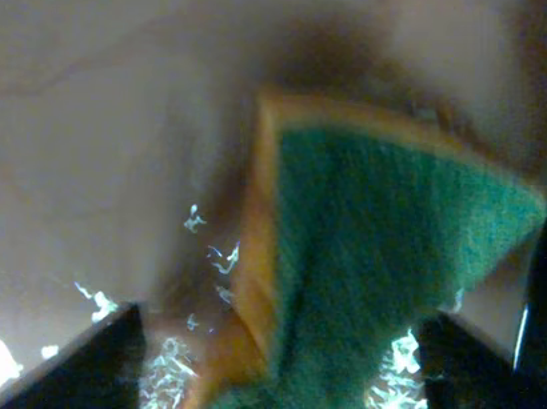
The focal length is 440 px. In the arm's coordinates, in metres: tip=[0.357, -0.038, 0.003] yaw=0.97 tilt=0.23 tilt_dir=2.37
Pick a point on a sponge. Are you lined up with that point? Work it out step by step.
Sponge: at (387, 213)
Where the gripper would land: (280, 323)
Offset right in the picture ~ 0.021 m
Offset up in the picture ~ 0.026 m
Picture right, in the arm's axes = (cos(yaw), sin(yaw)) = (cos(0.97), sin(0.97)) = (0.565, 0.825)
Picture up, in the arm's axes = (-sin(yaw), cos(yaw)) = (-0.825, 0.565)
Move = offset right * picture right + offset up * picture up = 0.021 * (0.565, 0.825) + 0.026 * (-0.825, 0.565) = (-0.010, 0.032) m
Goal = tip + move = (0.357, -0.038) + (-0.010, 0.032) = (0.347, -0.006) m
Distance to move = sqrt((-0.010)**2 + 0.032**2) = 0.034 m
Lined up (within 0.02 m)? 0.034 >= 0.02, so no
